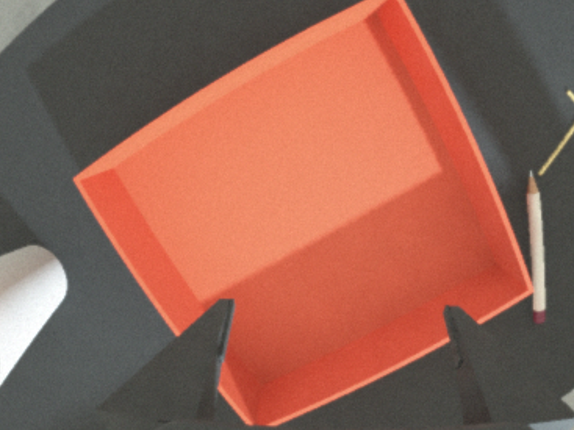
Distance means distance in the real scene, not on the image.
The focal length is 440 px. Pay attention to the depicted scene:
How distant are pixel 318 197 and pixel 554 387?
0.956 ft

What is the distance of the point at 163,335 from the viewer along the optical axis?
331 mm

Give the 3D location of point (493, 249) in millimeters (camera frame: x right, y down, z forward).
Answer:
(151, 25, 299)

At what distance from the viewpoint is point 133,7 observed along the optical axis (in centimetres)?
27.3

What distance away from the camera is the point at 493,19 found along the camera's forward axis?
0.881 feet

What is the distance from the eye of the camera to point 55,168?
0.987 ft

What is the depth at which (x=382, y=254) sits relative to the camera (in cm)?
30.8

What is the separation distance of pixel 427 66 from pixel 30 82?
0.917ft

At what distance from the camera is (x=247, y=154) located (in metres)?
0.293

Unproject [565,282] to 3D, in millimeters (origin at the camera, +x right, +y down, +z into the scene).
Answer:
(232, 55, 314)

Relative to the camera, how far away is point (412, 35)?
229mm

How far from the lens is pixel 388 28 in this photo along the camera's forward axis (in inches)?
10.39
